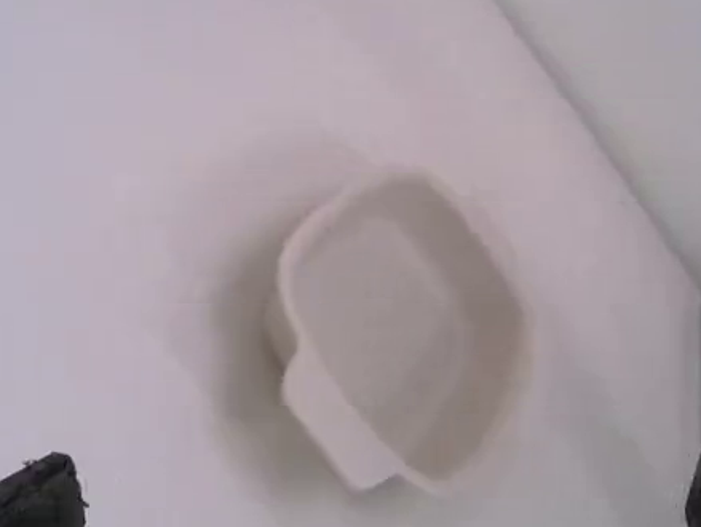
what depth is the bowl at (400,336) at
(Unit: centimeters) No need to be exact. 36
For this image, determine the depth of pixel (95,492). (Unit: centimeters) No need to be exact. 21
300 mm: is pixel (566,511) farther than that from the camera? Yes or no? yes
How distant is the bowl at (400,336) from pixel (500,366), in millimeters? 66
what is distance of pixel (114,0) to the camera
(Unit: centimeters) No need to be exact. 33
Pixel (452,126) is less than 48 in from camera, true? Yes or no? yes
